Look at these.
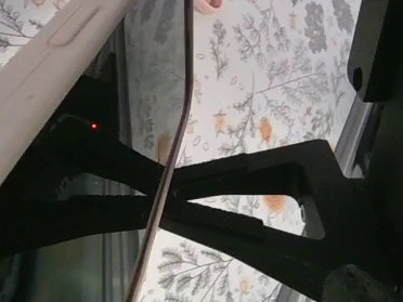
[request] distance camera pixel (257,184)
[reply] 6.9 in
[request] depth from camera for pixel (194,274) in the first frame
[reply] 13.7 in
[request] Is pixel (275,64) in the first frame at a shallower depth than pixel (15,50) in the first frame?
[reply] no
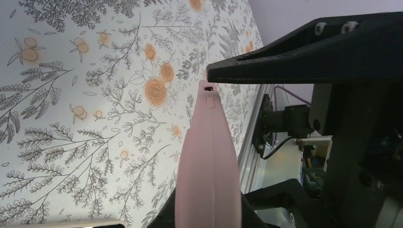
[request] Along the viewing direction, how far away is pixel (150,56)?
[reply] 11.2 in
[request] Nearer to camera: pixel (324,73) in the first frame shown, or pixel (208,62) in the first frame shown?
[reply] pixel (208,62) in the first frame shown
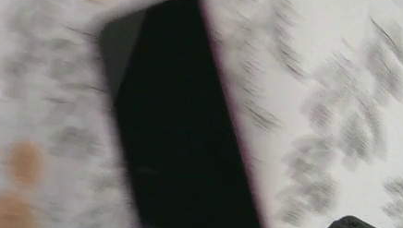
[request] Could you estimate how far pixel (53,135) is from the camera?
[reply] 9.6 in
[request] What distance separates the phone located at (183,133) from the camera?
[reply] 8.8 in
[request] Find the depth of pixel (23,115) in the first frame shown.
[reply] 2.7 in
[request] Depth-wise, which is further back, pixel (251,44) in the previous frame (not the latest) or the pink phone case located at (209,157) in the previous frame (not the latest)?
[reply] pixel (251,44) in the previous frame (not the latest)
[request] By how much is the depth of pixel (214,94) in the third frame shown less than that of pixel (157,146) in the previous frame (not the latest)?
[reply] 2.4 in
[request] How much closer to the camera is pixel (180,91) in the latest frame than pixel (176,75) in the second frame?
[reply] 4.1 in
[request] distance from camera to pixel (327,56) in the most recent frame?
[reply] 8.1 in
